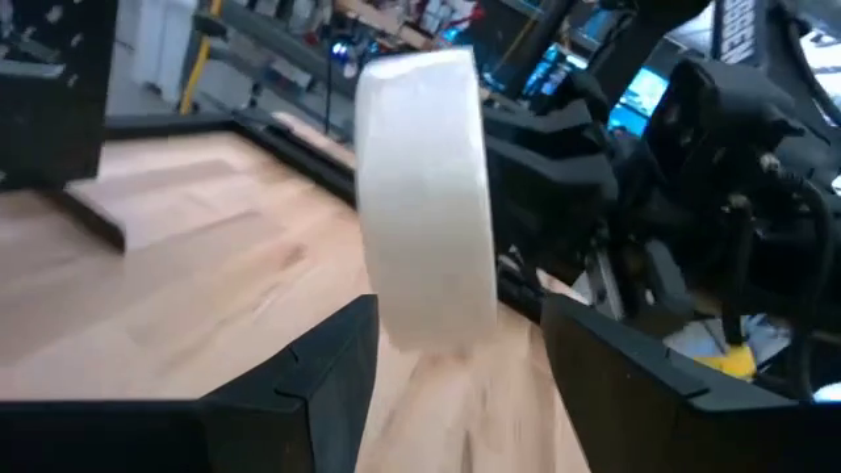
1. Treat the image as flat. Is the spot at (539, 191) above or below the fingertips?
above
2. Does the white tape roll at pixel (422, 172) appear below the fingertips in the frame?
no
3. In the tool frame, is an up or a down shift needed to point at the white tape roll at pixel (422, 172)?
up
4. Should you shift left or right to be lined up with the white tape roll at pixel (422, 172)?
left
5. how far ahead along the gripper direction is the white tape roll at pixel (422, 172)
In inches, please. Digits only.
0.8
